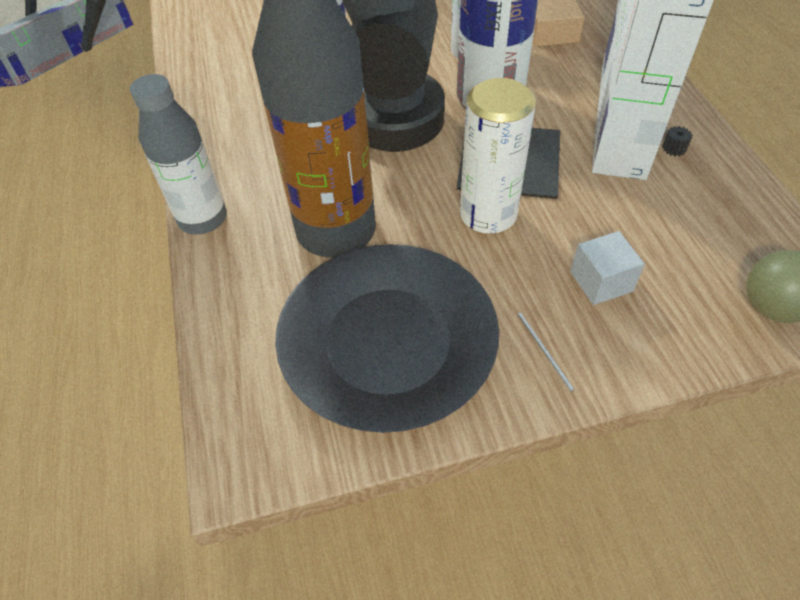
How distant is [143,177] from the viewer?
1.762 meters

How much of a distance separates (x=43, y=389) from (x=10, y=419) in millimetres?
83

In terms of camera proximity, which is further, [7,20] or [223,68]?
[7,20]

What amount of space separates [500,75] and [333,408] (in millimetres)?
381

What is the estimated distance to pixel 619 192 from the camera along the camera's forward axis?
0.621 m

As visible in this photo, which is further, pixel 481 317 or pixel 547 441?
pixel 481 317

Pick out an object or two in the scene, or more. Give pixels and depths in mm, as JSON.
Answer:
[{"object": "cube", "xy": [606, 267], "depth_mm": 518}, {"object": "can", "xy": [495, 153], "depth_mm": 513}]

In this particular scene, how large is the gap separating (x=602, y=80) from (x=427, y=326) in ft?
1.206

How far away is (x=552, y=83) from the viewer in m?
0.723

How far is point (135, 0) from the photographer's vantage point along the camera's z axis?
7.566ft

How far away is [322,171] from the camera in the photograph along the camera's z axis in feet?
1.641

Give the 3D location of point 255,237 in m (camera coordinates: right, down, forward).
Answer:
(-0.134, -0.058, 0.602)

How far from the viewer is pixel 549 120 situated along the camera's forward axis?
686mm

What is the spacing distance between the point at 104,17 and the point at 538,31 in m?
0.479

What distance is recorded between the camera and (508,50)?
0.627 m

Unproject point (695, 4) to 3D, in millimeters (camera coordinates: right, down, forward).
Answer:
(222, -222, 487)

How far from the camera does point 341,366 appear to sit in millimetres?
512

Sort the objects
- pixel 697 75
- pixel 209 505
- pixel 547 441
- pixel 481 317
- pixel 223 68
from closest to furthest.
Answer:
pixel 209 505
pixel 547 441
pixel 481 317
pixel 223 68
pixel 697 75
